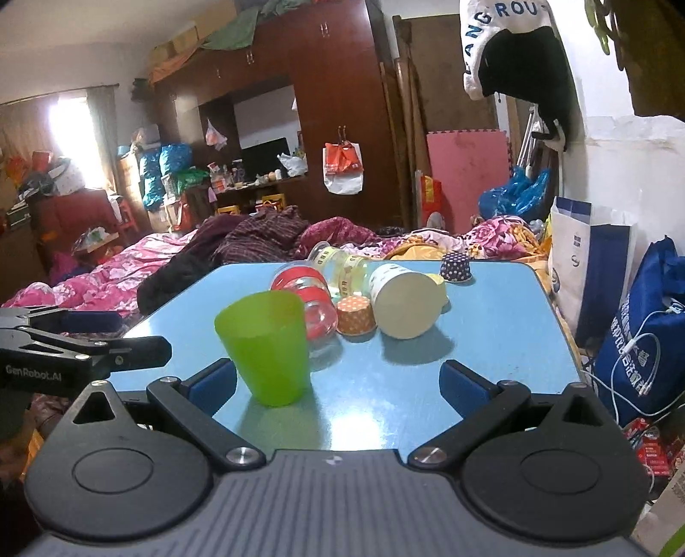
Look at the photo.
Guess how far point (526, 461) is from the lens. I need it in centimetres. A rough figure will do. Roughly 5 cm
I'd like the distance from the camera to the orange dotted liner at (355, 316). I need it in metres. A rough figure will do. Roughly 0.33 m
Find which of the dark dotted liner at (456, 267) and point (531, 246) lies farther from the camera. Point (531, 246)
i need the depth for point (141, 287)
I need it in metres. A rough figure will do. Roughly 1.11 m
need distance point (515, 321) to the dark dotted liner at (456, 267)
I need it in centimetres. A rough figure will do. Roughly 12 cm
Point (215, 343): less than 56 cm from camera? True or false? True
